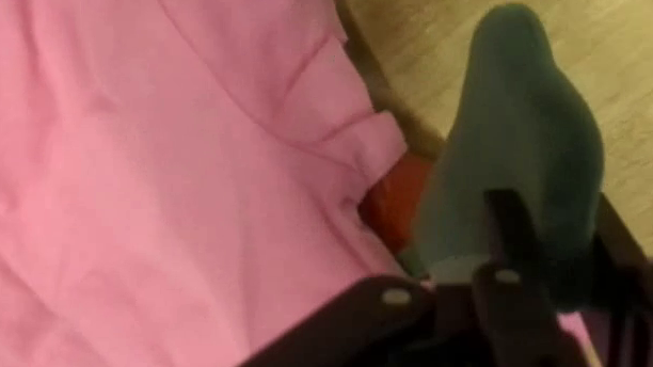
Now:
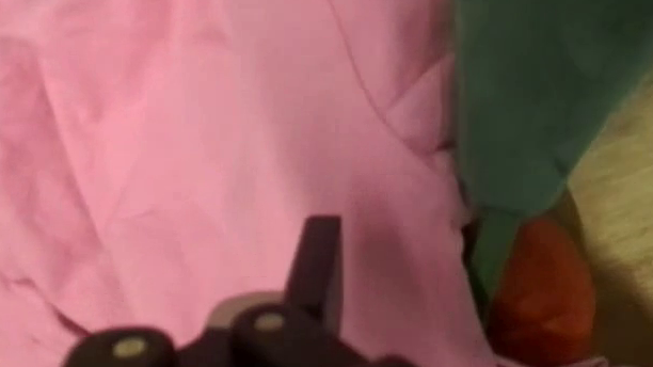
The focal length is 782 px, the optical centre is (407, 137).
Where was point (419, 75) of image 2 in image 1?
moved
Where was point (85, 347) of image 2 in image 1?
on the gripper
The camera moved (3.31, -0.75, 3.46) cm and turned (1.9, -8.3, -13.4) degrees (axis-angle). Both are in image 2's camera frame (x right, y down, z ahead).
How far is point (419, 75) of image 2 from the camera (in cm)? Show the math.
In image 1: it moved, so can't triangulate
Estimated depth ≈ 19.7 cm
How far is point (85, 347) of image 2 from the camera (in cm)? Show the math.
In image 1: it moves with the camera, so can't triangulate
Estimated depth ≈ 10.8 cm
